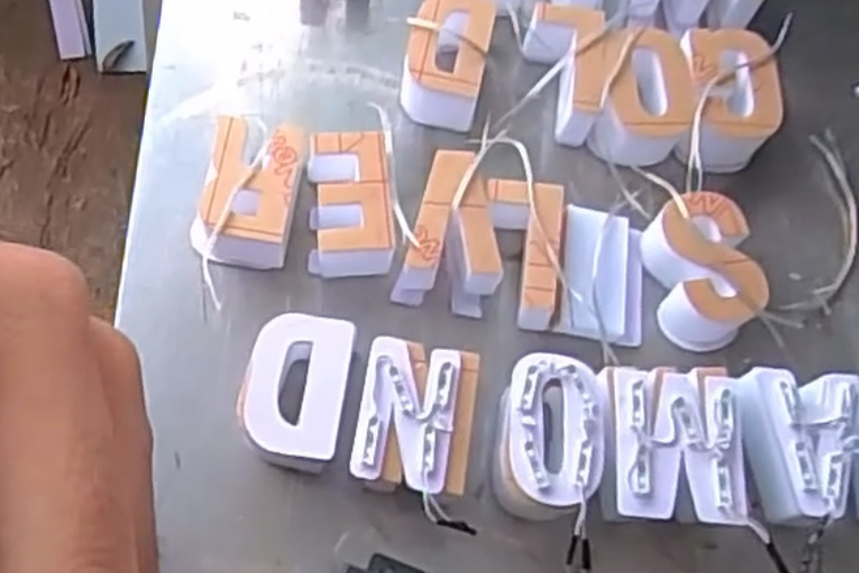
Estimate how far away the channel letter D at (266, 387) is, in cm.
56.2
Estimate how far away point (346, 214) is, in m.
0.583
